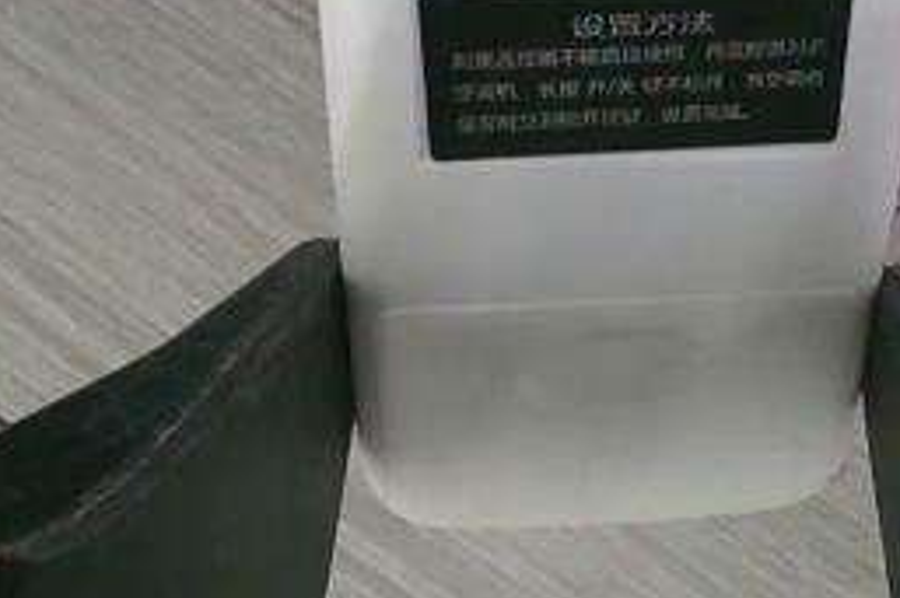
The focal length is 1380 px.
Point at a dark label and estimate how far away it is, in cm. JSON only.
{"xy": [674, 68], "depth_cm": 11.9}
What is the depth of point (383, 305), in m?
0.130
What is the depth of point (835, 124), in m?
0.123
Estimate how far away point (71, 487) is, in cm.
8.3
